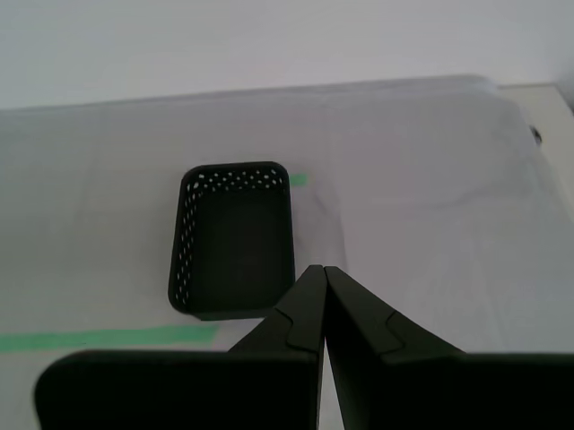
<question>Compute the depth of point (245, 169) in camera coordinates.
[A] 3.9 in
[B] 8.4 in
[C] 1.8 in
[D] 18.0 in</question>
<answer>[D] 18.0 in</answer>
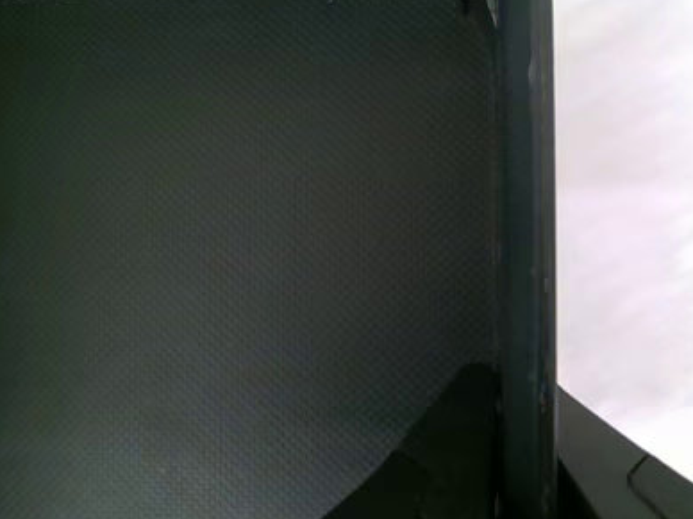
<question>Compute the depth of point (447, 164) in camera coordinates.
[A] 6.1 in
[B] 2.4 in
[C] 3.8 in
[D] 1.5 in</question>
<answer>[A] 6.1 in</answer>
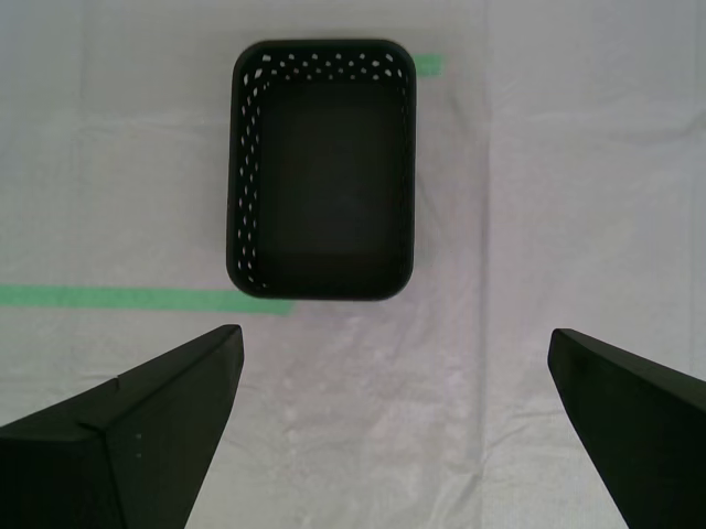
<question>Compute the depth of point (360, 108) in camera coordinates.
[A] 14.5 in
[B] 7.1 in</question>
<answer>[A] 14.5 in</answer>
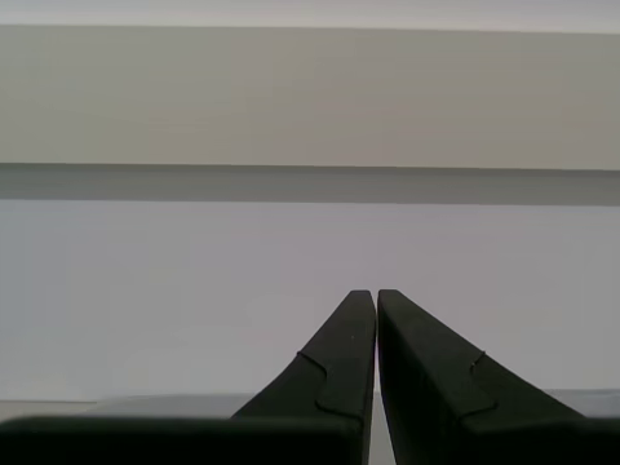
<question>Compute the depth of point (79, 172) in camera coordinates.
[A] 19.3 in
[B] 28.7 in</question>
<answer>[A] 19.3 in</answer>
